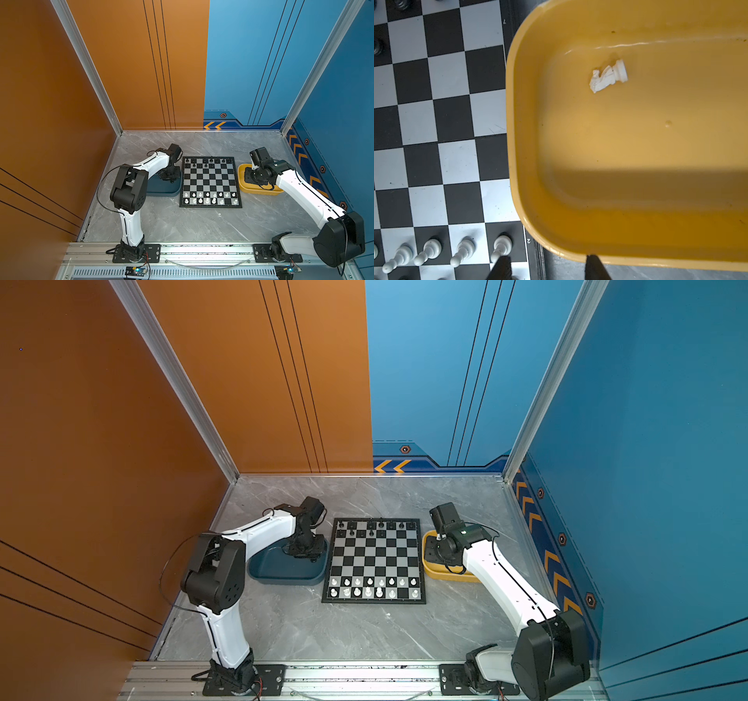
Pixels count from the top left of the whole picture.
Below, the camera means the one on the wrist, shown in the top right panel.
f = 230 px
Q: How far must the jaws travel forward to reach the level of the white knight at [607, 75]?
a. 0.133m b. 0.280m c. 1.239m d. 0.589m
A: a.
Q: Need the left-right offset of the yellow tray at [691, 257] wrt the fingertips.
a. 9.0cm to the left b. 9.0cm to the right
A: b.
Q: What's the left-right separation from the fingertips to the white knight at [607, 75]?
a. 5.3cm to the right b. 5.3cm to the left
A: a.
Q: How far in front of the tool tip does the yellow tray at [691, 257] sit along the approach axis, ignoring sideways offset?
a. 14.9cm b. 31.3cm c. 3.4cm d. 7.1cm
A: c.
